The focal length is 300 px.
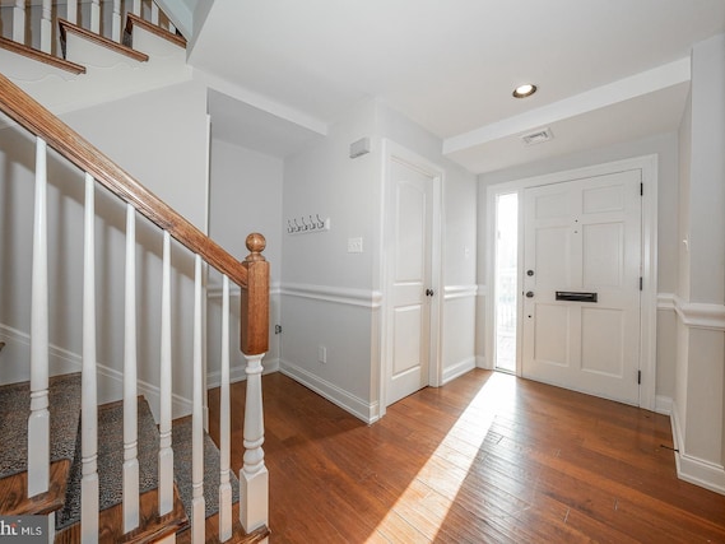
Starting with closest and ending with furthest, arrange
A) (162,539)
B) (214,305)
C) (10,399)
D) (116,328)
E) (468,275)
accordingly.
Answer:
(162,539)
(10,399)
(116,328)
(214,305)
(468,275)

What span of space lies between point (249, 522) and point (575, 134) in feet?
10.5

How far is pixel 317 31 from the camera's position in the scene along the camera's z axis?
1665 millimetres

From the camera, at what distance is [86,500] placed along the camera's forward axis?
0.83 meters

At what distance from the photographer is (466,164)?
10.2 feet

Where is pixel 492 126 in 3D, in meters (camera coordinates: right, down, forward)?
(1.11, -1.24, 2.54)

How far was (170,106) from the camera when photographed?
1881mm

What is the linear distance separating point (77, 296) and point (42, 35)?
1407 mm

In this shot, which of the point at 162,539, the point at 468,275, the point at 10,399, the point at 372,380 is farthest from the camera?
the point at 468,275

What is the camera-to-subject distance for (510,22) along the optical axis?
154cm

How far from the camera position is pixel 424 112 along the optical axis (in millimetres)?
2413

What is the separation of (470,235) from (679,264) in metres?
1.64

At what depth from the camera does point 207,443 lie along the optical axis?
156 cm

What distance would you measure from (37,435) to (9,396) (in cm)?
96

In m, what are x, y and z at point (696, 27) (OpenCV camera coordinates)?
(1.71, -1.25, 1.51)

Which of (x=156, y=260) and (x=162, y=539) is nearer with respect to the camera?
(x=162, y=539)

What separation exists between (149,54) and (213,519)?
2.53 meters

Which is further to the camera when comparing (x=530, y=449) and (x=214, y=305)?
(x=214, y=305)

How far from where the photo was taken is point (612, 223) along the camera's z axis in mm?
2572

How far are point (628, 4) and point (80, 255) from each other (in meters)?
3.12

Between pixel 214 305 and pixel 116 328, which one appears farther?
pixel 214 305

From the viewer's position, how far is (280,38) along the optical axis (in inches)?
68.3

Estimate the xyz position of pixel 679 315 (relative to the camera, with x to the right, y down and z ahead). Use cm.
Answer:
(204, 28, 190)
